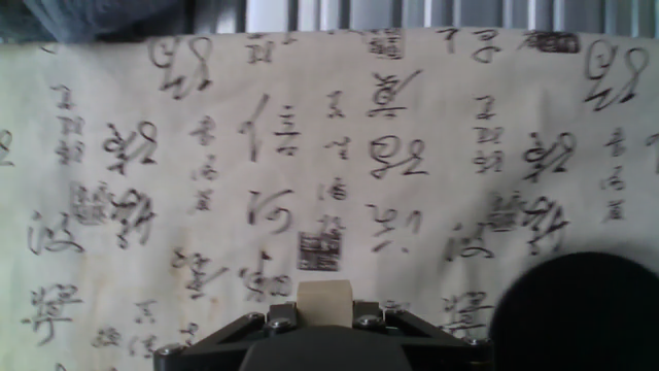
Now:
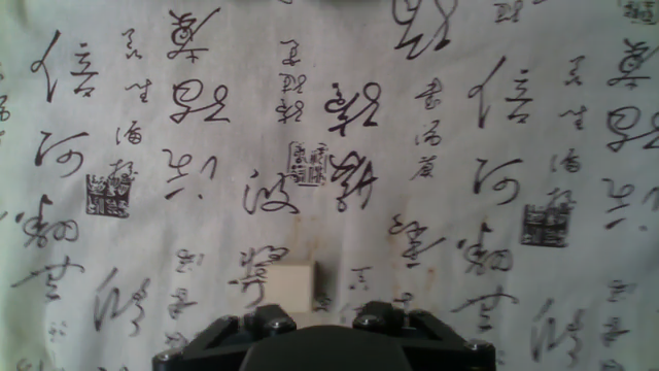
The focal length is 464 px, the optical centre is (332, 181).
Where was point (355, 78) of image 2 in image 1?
[128, 119]
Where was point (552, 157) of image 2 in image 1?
[320, 186]
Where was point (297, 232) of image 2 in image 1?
[83, 270]
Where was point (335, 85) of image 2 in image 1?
[111, 125]
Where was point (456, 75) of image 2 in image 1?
[226, 113]
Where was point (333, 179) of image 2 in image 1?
[113, 217]
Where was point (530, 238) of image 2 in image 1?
[307, 263]
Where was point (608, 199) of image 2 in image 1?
[374, 224]
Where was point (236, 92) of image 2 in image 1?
[19, 136]
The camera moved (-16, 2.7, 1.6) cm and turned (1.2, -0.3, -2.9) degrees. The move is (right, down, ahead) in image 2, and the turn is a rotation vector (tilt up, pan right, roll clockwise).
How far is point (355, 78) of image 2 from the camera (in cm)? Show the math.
In image 1: (128, 119)
Lens distortion: small
Corrected for the turn = (128, 119) rotated by (-1.2, 0.3, 2.9) degrees = (135, 119)
Parallax in x = 135 - 355 = -220 px
Pixels from centre = 135 - 332 = -197 px
Depth = (focal length * move right - pixels from centre * move ahead) / parallax = (464 * (-16) - (-197) * 1.6) / (-220) = (-7424 - (-315.2)) / (-220) = -7108.8 / (-220) = 32.3 cm
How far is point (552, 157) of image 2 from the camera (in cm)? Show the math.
In image 1: (320, 186)
Lens distortion: small
Corrected for the turn = (320, 186) rotated by (-1.2, 0.3, 2.9) degrees = (322, 195)
Parallax in x = 322 - 552 = -230 px
Pixels from centre = 322 - 332 = -10 px
Depth = (focal length * move right - pixels from centre * move ahead) / parallax = (464 * (-16) - (-10) * 1.6) / (-230) = (-7424 - (-16)) / (-230) = -7408 / (-230) = 32.2 cm
